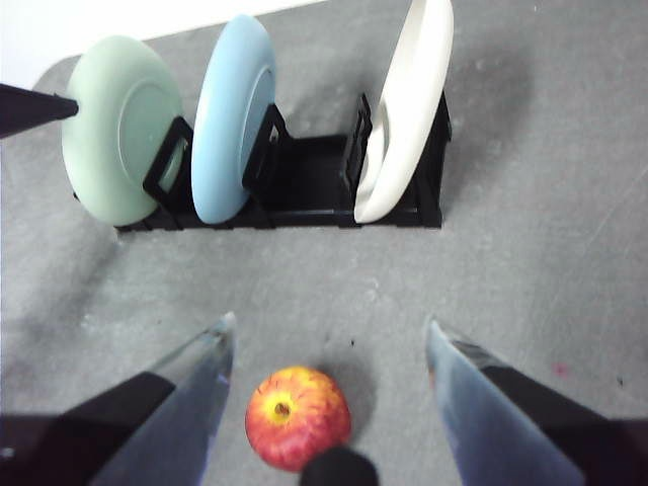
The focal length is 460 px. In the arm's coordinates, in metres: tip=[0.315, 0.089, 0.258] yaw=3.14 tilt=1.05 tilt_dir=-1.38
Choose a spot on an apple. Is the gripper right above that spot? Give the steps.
Apple: pixel (298, 415)
Where the gripper would land: (437, 480)
Gap right in the picture ≈ -0.080 m
Gap up in the picture ≈ 0.032 m
Picture right, in the arm's axes = (cos(yaw), sin(yaw)) = (cos(3.14), sin(3.14)) = (-1.000, 0.002)
Picture up, in the arm's axes = (-sin(yaw), cos(yaw)) = (-0.002, -1.000)
Move = gap right × picture right + gap up × picture up = -0.080 × (-1.000, 0.002) + 0.032 × (-0.002, -1.000) = (0.080, -0.032) m
Goal = tip + move = (0.315, 0.089) + (0.080, -0.032) = (0.395, 0.057) m
Length of the move = √(0.080² + (-0.032)²) = 0.086 m
Lined up (within 0.02 m)? 0.086 ≥ 0.02, so no
